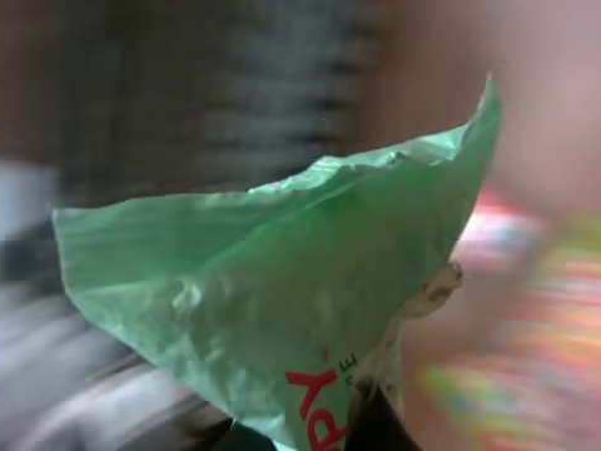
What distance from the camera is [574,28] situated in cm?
25.1

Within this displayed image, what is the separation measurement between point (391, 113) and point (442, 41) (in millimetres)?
68

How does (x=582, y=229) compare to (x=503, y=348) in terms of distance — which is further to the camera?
(x=503, y=348)

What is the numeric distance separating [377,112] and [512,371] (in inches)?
9.20

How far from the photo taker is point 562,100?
256 millimetres

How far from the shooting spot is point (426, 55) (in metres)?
0.324

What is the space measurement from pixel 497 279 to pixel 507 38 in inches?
6.83

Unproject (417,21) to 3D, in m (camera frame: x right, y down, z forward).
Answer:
(0.097, -0.168, 0.329)

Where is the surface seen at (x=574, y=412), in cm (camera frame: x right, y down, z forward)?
(17.9, 12.2, 25.4)

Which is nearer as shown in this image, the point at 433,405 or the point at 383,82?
the point at 433,405

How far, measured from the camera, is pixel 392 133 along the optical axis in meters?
0.347

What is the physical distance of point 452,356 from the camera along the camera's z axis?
0.311 meters

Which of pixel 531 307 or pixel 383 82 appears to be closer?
pixel 531 307

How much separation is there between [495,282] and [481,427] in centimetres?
11.1

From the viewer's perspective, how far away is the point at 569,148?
254mm

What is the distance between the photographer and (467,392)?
0.304 meters

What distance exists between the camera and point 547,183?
0.263m

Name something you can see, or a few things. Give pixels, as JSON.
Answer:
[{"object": "green packet", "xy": [288, 290]}]
